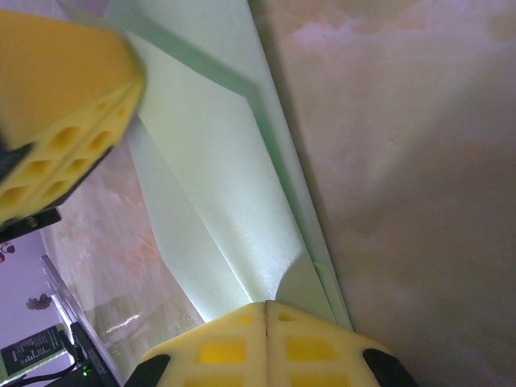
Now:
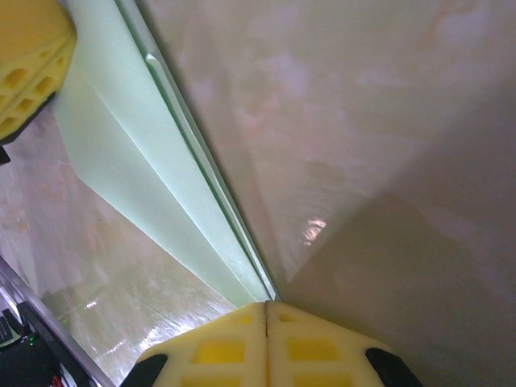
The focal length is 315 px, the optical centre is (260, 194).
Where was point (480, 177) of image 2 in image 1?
out of view
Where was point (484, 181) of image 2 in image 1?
out of view
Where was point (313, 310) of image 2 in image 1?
moved
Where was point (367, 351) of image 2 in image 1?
on the gripper
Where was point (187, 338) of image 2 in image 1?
on the gripper
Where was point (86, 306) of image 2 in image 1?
hidden
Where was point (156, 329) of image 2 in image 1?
out of view
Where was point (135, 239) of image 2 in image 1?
hidden
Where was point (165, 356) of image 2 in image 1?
on the gripper
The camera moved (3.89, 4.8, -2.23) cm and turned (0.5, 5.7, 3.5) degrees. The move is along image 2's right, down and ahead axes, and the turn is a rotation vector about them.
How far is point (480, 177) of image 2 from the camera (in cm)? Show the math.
Match in image 1: out of view, so can't triangulate
Depth ≈ 5.1 cm
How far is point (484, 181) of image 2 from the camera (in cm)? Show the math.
Match in image 1: out of view, so can't triangulate
Depth ≈ 5.1 cm
